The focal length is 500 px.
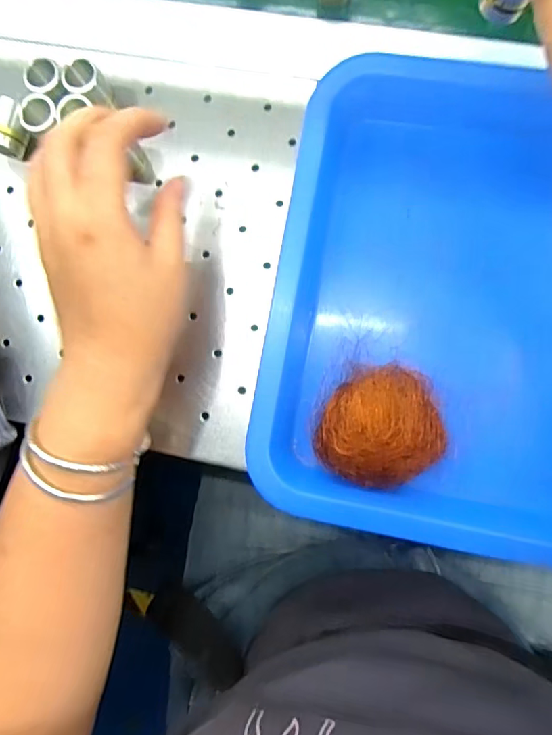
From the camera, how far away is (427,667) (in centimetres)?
28.4

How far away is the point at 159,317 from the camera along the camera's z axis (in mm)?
239

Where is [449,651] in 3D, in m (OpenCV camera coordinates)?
(0.106, 0.173, 0.303)

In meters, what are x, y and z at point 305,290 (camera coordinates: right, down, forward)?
(0.017, -0.044, 0.286)

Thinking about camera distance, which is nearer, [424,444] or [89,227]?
[89,227]

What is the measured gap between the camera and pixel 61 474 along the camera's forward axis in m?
0.232

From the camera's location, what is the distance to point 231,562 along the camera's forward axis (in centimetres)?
44.3

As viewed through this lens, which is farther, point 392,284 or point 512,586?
point 512,586

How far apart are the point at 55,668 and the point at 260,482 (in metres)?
0.136

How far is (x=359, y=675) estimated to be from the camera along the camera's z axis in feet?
0.882

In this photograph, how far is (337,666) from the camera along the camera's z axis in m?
0.279

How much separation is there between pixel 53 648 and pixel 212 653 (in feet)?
0.424

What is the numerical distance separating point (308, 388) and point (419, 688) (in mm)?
171

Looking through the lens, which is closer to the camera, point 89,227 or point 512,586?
point 89,227

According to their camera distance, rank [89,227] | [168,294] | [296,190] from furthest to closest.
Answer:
[296,190] → [168,294] → [89,227]

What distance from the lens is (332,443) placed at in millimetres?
262

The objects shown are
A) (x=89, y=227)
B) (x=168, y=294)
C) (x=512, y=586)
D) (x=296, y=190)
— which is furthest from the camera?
(x=512, y=586)

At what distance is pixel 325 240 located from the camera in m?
0.297

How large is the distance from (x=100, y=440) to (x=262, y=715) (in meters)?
0.146

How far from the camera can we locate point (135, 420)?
246 mm

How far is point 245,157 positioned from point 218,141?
0.020 metres

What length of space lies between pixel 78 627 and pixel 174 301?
0.175 m

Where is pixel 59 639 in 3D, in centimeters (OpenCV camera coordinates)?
(-10.9, 13.6, 24.9)
